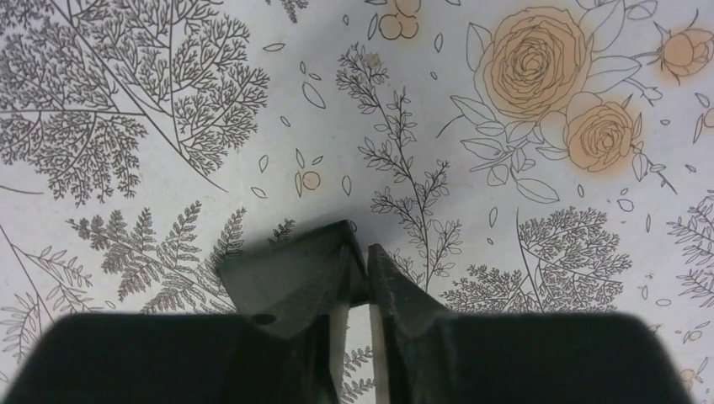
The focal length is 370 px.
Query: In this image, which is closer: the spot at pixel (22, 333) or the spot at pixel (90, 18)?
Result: Closer: the spot at pixel (90, 18)
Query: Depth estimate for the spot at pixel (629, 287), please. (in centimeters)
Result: Around 16.8 centimetres.
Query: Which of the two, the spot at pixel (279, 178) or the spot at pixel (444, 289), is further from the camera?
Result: I'd go with the spot at pixel (444, 289).
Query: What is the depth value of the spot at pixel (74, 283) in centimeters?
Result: It's 15.6 centimetres away.
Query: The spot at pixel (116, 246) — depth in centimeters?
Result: 15.0 centimetres from the camera.
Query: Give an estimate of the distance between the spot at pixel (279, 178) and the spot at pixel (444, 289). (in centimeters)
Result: approx 8.7 centimetres
